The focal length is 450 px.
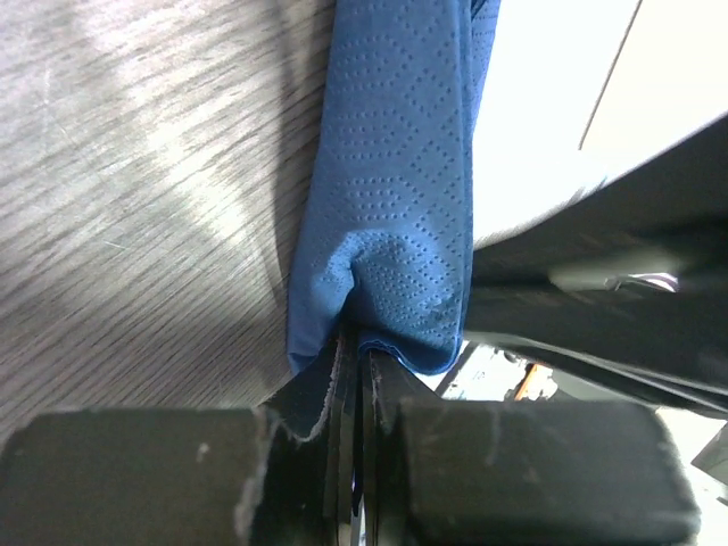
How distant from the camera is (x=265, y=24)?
7.4cm

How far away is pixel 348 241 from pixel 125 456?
71 mm

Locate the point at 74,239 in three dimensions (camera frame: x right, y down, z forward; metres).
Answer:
(-0.042, -0.005, 0.064)

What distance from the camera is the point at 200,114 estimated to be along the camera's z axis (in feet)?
0.23

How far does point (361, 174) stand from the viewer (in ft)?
0.29

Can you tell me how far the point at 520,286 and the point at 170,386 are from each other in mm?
79

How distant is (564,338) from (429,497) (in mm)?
66

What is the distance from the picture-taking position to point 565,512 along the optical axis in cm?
2.9

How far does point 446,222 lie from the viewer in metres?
0.09

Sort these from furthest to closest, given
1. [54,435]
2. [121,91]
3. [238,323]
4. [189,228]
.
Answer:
[238,323]
[189,228]
[121,91]
[54,435]

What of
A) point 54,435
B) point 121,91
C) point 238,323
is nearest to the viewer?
point 54,435

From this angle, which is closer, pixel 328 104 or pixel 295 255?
pixel 328 104

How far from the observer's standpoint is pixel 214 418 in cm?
3.3

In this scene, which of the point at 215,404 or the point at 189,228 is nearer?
the point at 189,228

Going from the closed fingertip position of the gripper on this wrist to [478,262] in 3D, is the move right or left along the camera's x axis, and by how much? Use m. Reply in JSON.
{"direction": "right", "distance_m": 0.030}

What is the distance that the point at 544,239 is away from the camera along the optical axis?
0.09 m

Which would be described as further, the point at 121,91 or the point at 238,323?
the point at 238,323

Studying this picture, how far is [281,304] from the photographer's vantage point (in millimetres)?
117

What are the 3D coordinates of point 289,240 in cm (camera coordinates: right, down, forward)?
(-1.8, -0.8, 10.7)

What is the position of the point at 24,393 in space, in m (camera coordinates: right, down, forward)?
(-0.053, 0.018, 0.069)

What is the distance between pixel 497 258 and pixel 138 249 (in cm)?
7.2

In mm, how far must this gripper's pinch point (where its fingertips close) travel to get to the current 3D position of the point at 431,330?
47

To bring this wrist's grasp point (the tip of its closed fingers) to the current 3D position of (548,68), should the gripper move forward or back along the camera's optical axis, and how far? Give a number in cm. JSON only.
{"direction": "forward", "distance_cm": 5.8}

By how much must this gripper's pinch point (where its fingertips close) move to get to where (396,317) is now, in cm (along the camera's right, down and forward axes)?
(1.1, -0.8, -4.0)

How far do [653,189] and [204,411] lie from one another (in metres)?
0.08

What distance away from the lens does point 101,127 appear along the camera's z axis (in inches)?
2.38
